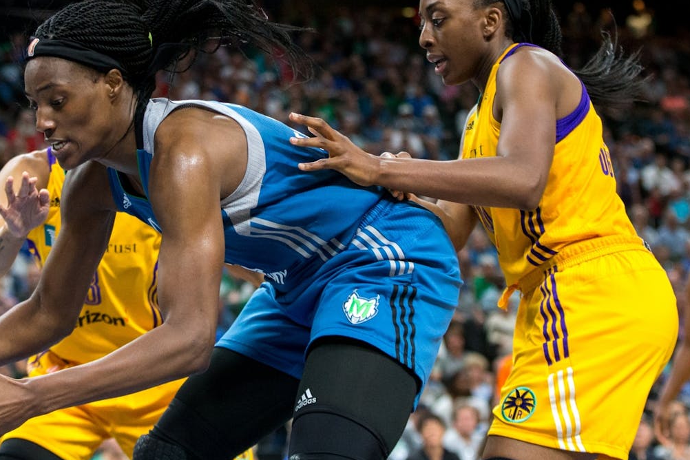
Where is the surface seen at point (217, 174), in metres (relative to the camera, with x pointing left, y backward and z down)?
(0.34, -2.97, -0.15)

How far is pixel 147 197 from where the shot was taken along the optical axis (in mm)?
3202

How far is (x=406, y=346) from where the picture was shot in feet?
10.3

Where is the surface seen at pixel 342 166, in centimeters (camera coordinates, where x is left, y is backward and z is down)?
(1, -318, -18)

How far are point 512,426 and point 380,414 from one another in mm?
503

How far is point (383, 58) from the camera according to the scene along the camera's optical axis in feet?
61.7

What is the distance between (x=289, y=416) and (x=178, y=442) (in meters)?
0.37

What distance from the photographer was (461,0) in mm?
3555

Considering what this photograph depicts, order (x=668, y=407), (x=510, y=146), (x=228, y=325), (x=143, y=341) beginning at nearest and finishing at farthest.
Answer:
(x=143, y=341), (x=510, y=146), (x=668, y=407), (x=228, y=325)

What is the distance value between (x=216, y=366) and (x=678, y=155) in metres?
16.6

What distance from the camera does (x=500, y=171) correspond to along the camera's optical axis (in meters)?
3.19

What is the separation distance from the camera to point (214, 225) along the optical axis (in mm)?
2868

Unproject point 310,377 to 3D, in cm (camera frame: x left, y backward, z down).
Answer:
(9, -307, 40)

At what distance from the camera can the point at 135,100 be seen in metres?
3.14

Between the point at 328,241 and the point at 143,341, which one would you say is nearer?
the point at 143,341

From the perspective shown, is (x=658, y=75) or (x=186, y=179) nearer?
(x=186, y=179)

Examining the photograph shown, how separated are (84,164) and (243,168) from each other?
0.56 m

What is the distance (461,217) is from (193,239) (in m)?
1.32

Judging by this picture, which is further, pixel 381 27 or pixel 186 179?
pixel 381 27

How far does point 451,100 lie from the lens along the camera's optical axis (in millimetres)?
18155

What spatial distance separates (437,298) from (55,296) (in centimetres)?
118

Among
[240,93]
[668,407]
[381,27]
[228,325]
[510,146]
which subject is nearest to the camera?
[510,146]

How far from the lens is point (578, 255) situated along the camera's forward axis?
11.4ft
